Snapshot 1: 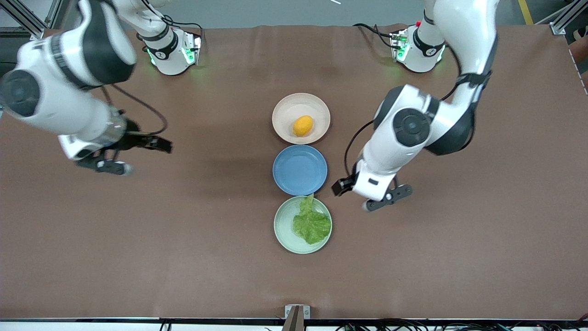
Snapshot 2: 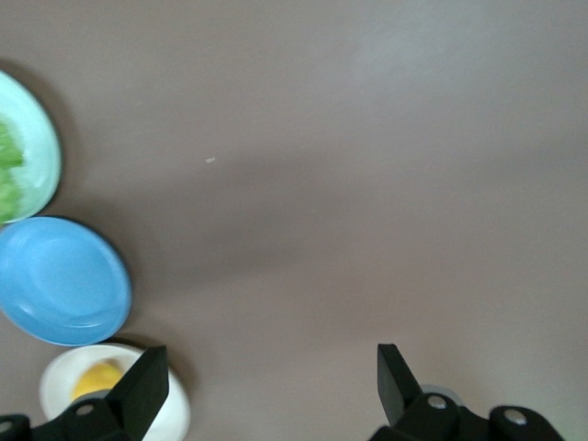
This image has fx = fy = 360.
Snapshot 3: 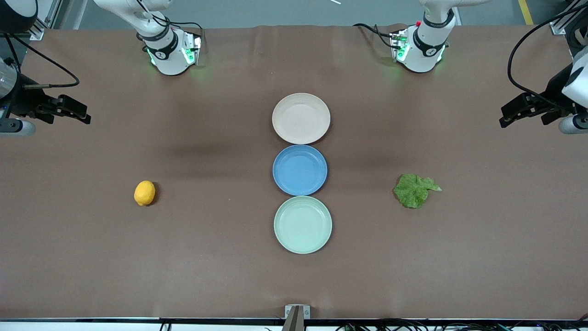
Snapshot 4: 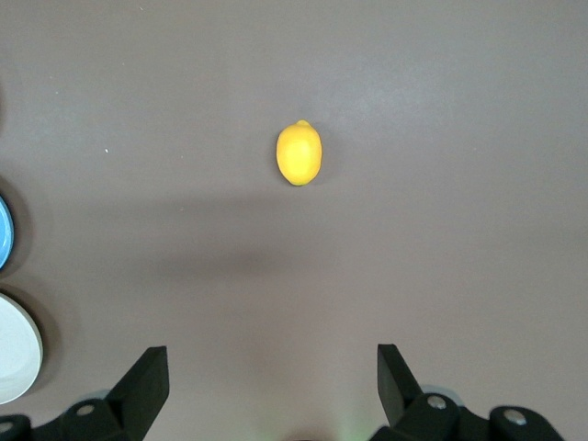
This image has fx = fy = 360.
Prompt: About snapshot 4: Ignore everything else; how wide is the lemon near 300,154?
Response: 7 centimeters.

